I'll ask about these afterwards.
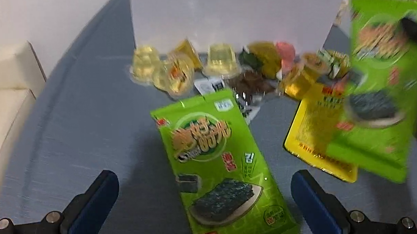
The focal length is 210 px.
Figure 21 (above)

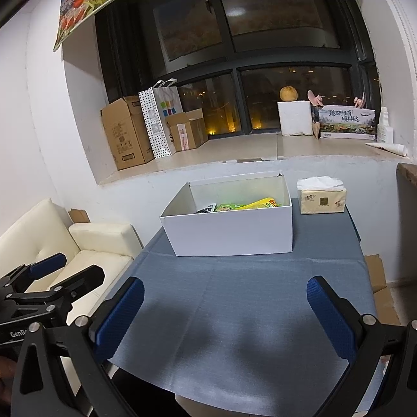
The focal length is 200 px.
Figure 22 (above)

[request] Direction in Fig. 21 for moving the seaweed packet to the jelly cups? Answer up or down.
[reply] Up
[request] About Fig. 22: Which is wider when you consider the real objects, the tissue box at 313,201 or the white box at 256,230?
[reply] The white box
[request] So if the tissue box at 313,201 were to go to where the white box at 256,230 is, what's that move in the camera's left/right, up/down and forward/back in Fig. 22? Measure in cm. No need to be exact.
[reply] Left 18 centimetres; down 7 centimetres; back 10 centimetres
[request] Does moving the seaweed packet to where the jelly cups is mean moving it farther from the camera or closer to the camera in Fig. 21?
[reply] Farther
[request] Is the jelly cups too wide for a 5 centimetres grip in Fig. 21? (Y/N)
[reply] N
